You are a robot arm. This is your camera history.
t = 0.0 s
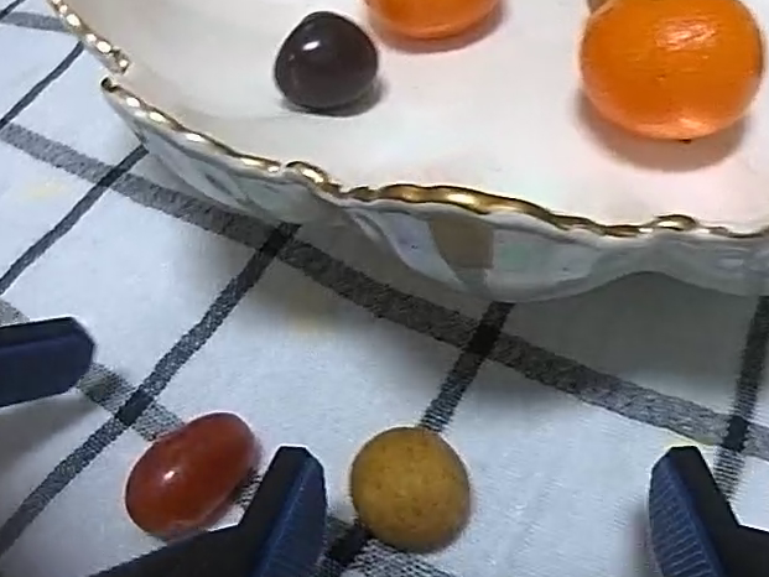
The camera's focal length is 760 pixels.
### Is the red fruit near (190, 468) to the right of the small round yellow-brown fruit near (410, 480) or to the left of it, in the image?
left

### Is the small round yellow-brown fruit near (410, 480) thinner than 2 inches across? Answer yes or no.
yes

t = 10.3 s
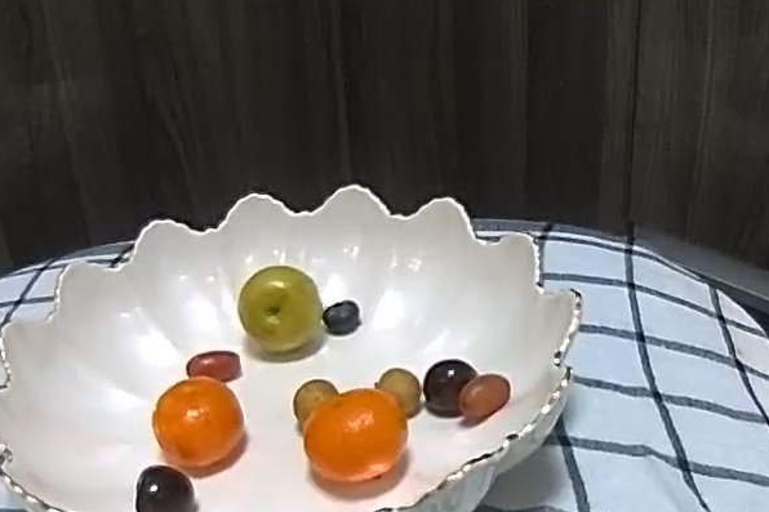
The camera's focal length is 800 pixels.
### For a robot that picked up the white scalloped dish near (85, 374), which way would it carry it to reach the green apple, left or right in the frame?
right

